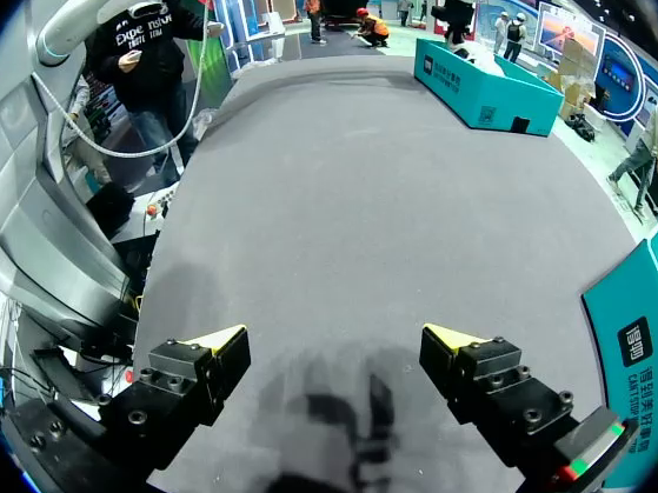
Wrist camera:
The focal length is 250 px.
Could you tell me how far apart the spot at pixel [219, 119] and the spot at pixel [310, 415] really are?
The direct distance between the spot at pixel [219, 119] and the spot at pixel [310, 415] works out to 64.7cm.

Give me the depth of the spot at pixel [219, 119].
The spot at pixel [219, 119] sits 53.6cm from the camera.

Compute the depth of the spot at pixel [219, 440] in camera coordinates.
The spot at pixel [219, 440] sits 17.5cm from the camera.

